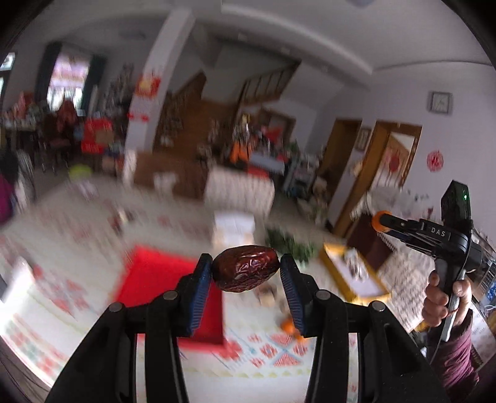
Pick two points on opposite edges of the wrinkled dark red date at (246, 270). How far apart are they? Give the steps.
Physical span: about 2.8 cm
Endpoints: (241, 245), (250, 290)
Span in pixels = sqrt((250 - 241)^2 + (290 - 245)^2) = 46 px
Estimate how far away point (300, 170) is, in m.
4.11
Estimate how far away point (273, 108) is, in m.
4.44
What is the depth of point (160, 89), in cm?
207.1
